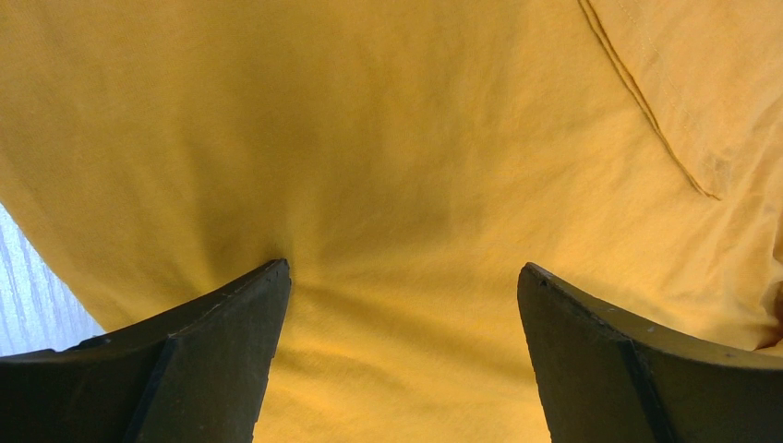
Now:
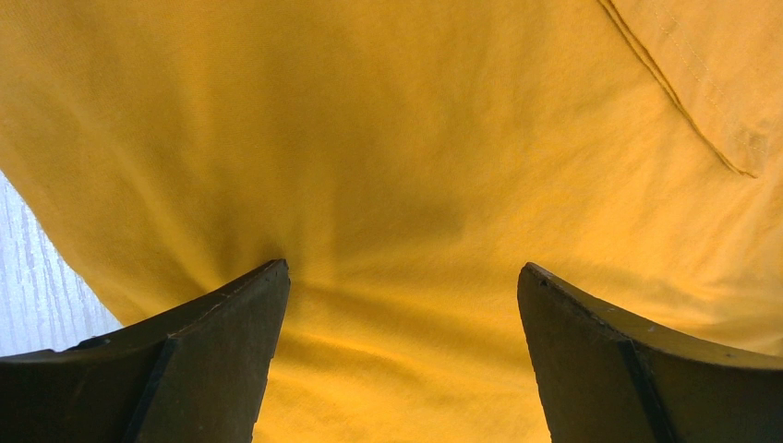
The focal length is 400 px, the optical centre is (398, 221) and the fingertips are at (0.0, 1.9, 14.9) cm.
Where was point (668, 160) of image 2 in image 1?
[645, 180]
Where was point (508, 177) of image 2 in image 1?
[503, 189]
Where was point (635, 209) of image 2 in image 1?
[615, 224]
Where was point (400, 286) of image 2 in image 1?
[396, 290]
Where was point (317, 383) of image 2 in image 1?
[304, 391]
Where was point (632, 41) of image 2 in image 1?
[619, 68]
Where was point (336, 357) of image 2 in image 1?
[326, 364]
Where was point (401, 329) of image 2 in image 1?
[394, 334]
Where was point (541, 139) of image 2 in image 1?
[535, 154]
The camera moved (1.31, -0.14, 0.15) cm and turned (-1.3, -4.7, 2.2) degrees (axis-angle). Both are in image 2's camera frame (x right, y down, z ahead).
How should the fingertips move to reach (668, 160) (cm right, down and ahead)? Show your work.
Match in image 1: (645, 180)
Lens distortion: small
Corrected for the turn = (645, 180) rotated by (1.3, 4.7, -2.2) degrees = (692, 158)
Parallax in x = 692 - 668 = 24 px
Pixels from centre = 692 - 398 = 294 px
Depth = (focal length * move right - pixels from centre * move ahead) / parallax = (400 * 1.31 - 294 * 0.15) / 24 = (524 - 44.1) / 24 = 479.9 / 24 = 20.0 cm
Right of the camera ≈ 13.7 cm
Down from the camera ≈ -3.1 cm
Offset = (right, down, depth) - fingertips = (13.7, -3.1, 20.0) - (0.0, 1.9, 14.9) = (13.7, -5.0, 5.1) cm
Between the fingers? no
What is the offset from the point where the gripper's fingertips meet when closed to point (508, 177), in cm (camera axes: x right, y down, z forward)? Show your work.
Match in image 1: (503, 189)
Lens distortion: small
Corrected for the turn = (503, 189) rotated by (1.3, 4.7, -2.2) degrees = (538, 174)
Parallax in x = 538 - 508 = 30 px
Pixels from centre = 538 - 398 = 140 px
Depth = (focal length * move right - pixels from centre * move ahead) / parallax = (400 * 1.31 - 140 * 0.15) / 30 = (524 - 21) / 30 = 503 / 30 = 16.8 cm
Right of the camera = (x - centre x) * depth / focal length = (508 - 398) * 16.8 / 400 = 4.6 cm
Down from the camera = (y - centre y) * depth / focal length = (177 - 221) * 16.8 / 400 = -1.8 cm
Offset = (right, down, depth) - fingertips = (4.6, -1.8, 16.8) - (0.0, 1.9, 14.9) = (4.6, -3.7, 1.9) cm
Between the fingers? no
